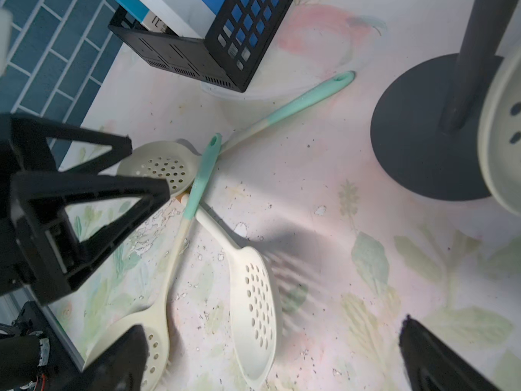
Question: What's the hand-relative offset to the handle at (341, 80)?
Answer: right: 0.084 m; up: 0.055 m; forward: 0.257 m

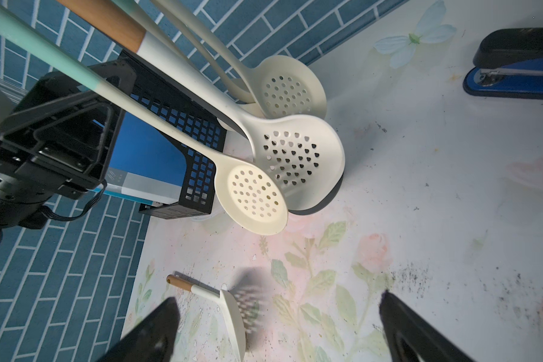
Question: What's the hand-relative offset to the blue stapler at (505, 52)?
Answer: right: 0.239 m; up: 0.112 m; forward: 0.188 m

